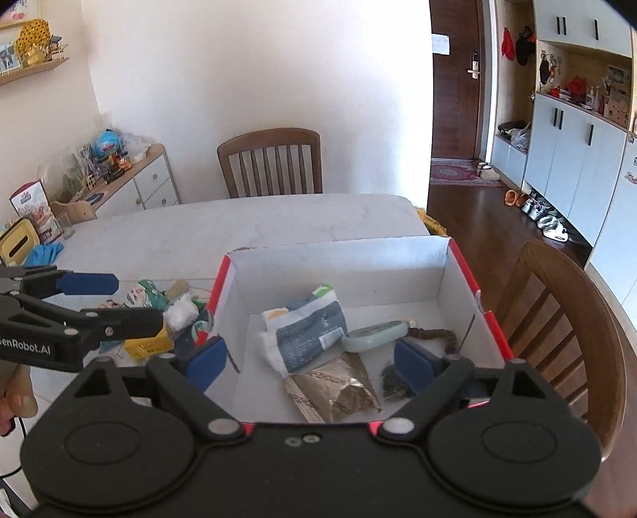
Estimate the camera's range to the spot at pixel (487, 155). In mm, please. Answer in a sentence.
The spot at pixel (487, 155) sits 2492 millimetres from the camera.
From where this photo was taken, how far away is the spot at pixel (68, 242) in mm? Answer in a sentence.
The spot at pixel (68, 242) is at a depth of 712 millimetres.
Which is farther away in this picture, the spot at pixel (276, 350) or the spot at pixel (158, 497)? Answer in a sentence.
Of the spot at pixel (276, 350) and the spot at pixel (158, 497), the more distant from the viewpoint is the spot at pixel (276, 350).
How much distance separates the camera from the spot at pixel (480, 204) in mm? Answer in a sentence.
In camera coordinates, the spot at pixel (480, 204) has a depth of 2088 millimetres.
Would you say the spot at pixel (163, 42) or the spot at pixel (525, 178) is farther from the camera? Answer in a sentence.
Between the spot at pixel (525, 178) and the spot at pixel (163, 42), the one that lies farther from the camera is the spot at pixel (525, 178).
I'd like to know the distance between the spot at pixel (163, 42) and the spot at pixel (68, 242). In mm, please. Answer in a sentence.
From the spot at pixel (163, 42) to the spot at pixel (68, 242) it is 971 millimetres.
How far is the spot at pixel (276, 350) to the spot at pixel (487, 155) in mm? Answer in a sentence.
Measured point to point, the spot at pixel (276, 350) and the spot at pixel (487, 155) are 3126 millimetres apart.
